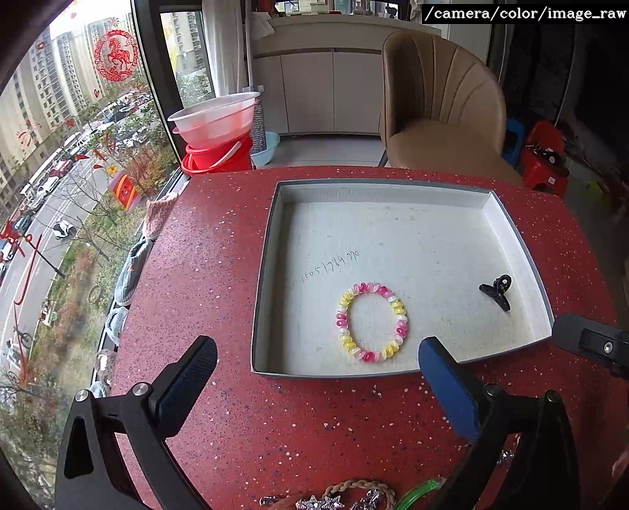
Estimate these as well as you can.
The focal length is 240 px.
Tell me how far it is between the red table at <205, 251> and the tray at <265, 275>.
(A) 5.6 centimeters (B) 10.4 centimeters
B
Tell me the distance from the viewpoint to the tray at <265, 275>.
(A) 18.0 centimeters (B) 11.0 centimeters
A
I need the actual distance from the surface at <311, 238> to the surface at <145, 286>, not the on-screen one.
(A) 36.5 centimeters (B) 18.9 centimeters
B
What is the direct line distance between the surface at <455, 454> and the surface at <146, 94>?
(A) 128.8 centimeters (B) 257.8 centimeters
A
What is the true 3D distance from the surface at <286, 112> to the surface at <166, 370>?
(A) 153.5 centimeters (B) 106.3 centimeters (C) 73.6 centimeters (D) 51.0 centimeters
A
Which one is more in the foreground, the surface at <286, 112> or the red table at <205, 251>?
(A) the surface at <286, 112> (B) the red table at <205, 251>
B
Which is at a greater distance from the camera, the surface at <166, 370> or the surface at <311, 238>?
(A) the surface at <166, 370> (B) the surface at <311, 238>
B
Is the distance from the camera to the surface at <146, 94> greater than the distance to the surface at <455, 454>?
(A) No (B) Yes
B
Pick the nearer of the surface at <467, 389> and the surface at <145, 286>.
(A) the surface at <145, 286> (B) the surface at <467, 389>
B
